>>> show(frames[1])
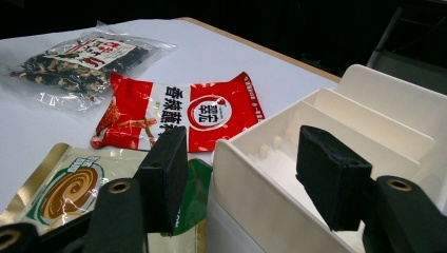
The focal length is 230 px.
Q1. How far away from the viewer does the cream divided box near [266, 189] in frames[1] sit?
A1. about 14.2 cm

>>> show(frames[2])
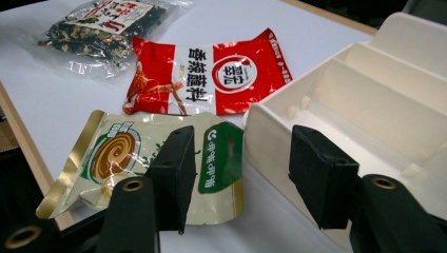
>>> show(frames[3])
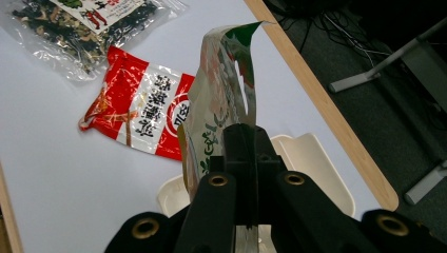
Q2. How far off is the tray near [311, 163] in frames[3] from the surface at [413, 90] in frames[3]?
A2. about 198.3 cm

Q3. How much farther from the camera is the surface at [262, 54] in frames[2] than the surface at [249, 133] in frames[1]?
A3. 10.8 cm

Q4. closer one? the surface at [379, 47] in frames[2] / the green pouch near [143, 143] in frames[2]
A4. the green pouch near [143, 143] in frames[2]

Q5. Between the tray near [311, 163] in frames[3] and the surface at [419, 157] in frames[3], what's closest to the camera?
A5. the tray near [311, 163] in frames[3]

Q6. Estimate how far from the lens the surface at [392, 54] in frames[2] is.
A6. about 26.8 cm

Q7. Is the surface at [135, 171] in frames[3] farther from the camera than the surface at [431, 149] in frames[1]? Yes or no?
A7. yes

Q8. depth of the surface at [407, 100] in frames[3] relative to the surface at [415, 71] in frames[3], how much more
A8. about 30.2 cm

